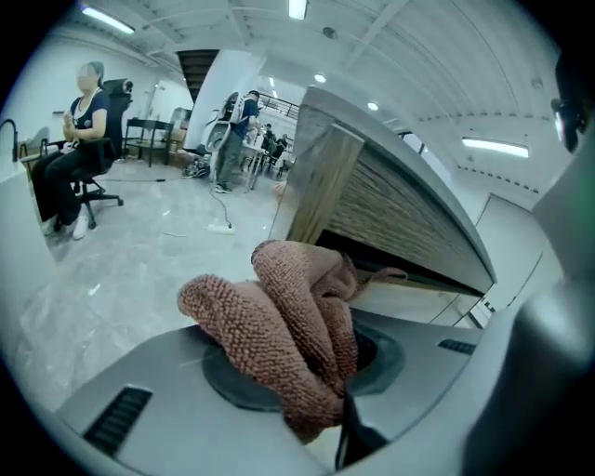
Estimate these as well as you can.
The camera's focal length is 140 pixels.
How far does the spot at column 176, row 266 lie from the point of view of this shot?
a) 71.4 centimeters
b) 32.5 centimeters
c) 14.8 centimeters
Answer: a)
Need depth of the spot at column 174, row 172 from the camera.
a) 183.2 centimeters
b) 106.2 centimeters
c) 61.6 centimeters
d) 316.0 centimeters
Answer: a)
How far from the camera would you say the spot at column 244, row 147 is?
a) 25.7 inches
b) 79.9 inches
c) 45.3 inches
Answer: b)
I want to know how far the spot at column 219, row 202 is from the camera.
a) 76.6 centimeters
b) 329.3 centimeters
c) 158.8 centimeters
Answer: c)
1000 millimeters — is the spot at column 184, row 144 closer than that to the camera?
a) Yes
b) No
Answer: b)
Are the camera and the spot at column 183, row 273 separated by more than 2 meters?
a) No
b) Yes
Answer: a)
